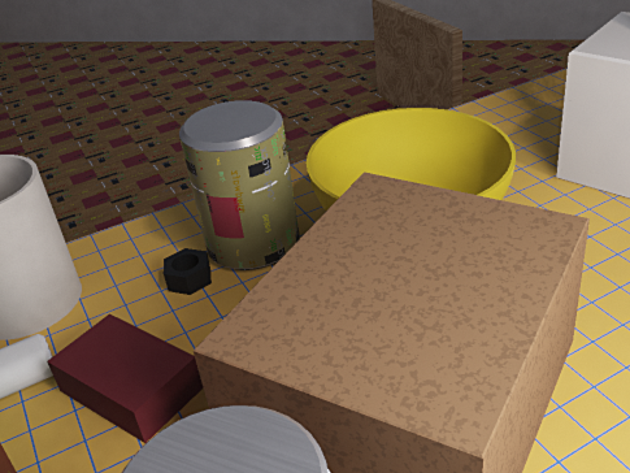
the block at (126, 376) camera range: 0.429 m
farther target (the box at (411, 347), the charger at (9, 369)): the charger
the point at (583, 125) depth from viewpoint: 0.558 m
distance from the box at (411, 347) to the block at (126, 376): 0.190 m
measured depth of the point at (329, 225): 0.412 m
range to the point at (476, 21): 2.613 m
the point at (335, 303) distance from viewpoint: 0.356 m
